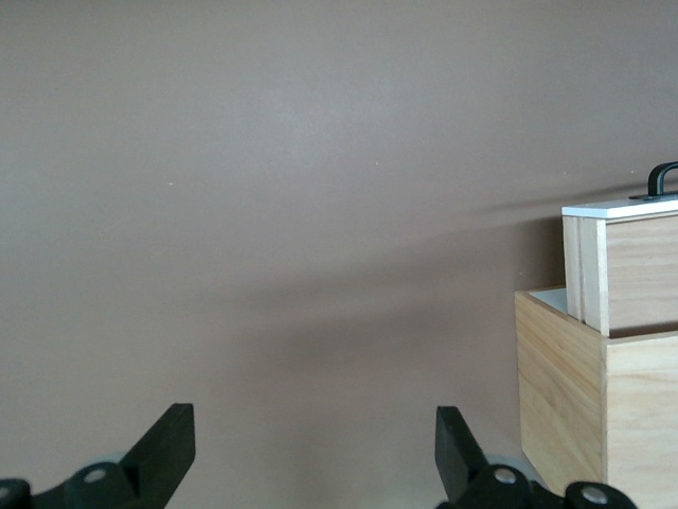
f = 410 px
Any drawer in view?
Yep
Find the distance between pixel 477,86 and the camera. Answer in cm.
53.6
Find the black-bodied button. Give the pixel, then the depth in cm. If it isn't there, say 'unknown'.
unknown
